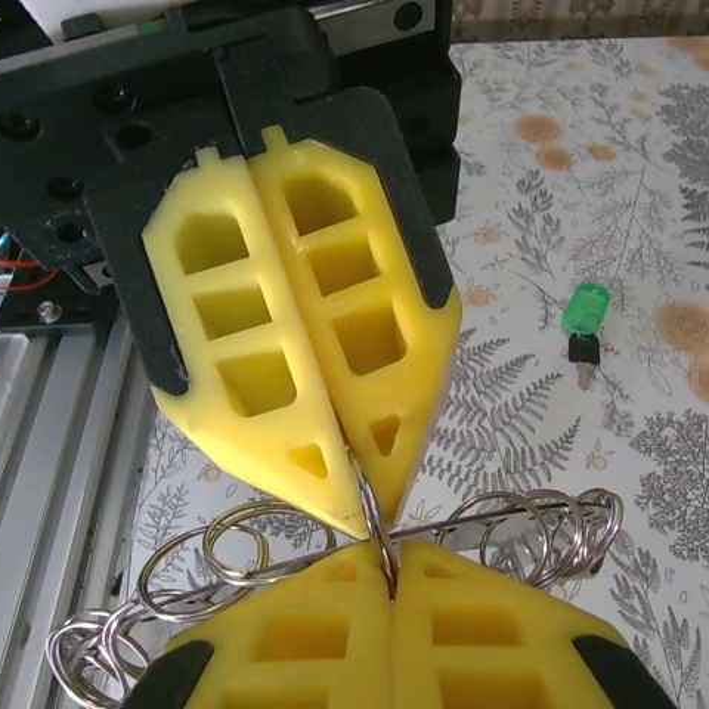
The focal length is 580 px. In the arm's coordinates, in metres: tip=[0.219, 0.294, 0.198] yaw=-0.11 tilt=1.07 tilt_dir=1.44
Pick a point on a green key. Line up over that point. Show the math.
Green key: pixel (588, 303)
Spot straight below the gripper: (380, 696)
Offset right in the image ≈ 0.132 m
Offset up in the image ≈ 0.209 m
Image right, in the arm's axes = (cos(yaw), sin(yaw)) = (cos(-0.11), sin(-0.11)) = (0.994, -0.110)
Image up, in the arm's axes = (-sin(yaw), cos(yaw)) = (0.110, 0.994)
Move = offset right × image right + offset up × image up = 0.132 × (0.994, -0.110) + 0.209 × (0.110, 0.994) = (0.154, 0.193) m
New position = tip + move = (0.219, 0.294) + (0.154, 0.193) = (0.373, 0.487) m
Distance to move = √(0.154² + 0.193²) = 0.247 m
Lined up already (within 0.02 m)? 0.247 ≥ 0.02, so no
